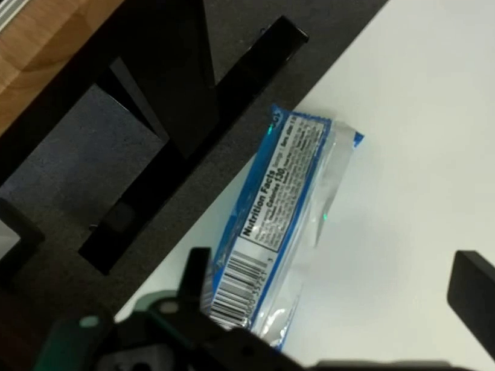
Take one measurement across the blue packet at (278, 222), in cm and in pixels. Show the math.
Real size ≈ 4.2 cm
Edge pixels: (235, 206), (318, 238)
Apparent size = √((318 - 235)² + (238 - 206)²) = 89 px
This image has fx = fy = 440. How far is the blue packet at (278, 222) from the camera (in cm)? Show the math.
Depth = focal length · real size / apparent size = 440 · 4.2 / 89 = 20.8 cm
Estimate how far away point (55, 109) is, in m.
0.321
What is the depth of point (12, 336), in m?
0.677
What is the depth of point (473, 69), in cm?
23.7
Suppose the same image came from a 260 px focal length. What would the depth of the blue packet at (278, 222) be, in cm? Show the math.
Depth = focal length · real size / apparent size = 260 · 4.2 / 89 = 12.3 cm
